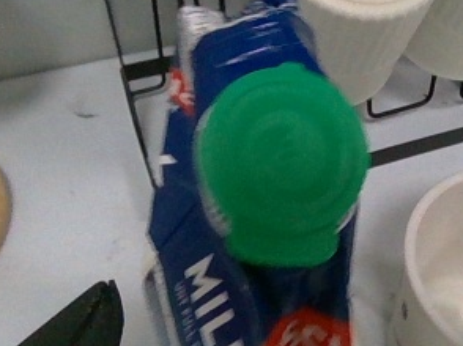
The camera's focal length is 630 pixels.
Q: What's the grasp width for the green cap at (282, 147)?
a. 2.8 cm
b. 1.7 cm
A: a
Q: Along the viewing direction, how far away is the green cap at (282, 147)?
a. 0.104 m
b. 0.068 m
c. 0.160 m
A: a
